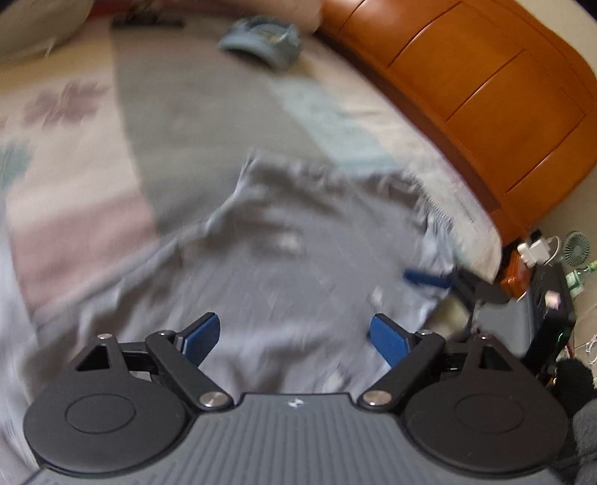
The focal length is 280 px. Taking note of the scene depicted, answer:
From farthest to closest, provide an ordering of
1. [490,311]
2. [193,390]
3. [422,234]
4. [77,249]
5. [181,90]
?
[422,234] > [181,90] > [490,311] > [77,249] > [193,390]

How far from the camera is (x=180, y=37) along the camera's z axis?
37.4cm

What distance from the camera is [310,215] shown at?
266mm

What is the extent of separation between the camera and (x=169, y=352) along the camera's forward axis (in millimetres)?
82

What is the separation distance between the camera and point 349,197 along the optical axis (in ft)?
1.011

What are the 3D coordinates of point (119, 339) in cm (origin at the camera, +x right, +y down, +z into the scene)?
(-10.4, 5.1, 13.4)

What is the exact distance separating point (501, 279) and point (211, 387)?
2.205 feet

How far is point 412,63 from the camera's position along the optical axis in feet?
2.098

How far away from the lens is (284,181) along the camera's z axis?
25.9cm

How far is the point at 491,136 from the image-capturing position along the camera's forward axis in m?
0.558

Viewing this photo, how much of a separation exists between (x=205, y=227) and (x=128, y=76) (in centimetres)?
26.7

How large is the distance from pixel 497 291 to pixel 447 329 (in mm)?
80

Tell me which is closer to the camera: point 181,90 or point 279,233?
point 279,233

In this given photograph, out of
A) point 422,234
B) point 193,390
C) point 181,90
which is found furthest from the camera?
point 422,234

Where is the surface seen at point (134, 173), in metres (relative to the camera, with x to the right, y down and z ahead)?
(-0.137, -0.067, 0.202)

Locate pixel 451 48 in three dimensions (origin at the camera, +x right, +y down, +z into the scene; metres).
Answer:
(0.447, -0.585, 0.543)

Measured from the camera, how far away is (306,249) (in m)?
0.243

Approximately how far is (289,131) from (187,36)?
0.326m

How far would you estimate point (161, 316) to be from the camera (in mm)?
155

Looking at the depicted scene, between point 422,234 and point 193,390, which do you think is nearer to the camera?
point 193,390

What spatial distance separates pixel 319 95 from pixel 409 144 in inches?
9.02

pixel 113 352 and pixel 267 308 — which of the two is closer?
pixel 113 352

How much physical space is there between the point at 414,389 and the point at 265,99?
40.3cm
